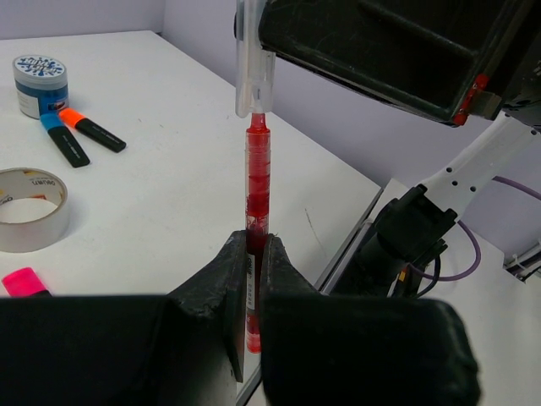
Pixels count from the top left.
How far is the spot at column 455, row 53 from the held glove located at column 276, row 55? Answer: I can't find the held glove in this picture.
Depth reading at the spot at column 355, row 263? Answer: 50 cm
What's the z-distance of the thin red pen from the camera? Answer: 13 cm
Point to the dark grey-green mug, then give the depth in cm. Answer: I can't see the dark grey-green mug here.
